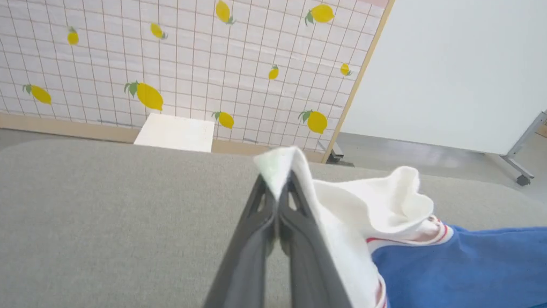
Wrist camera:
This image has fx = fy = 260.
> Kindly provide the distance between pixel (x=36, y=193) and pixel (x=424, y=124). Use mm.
About 1452 mm.
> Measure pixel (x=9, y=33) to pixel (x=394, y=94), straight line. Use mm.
approx 1378 mm
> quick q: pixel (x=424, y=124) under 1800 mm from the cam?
Yes.
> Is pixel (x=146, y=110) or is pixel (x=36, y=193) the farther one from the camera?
The farther one is pixel (x=146, y=110).
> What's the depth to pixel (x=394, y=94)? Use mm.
Close to 1171 mm.
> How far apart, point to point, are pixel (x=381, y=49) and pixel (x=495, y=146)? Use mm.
Around 990 mm.
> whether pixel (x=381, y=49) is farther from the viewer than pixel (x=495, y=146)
No.
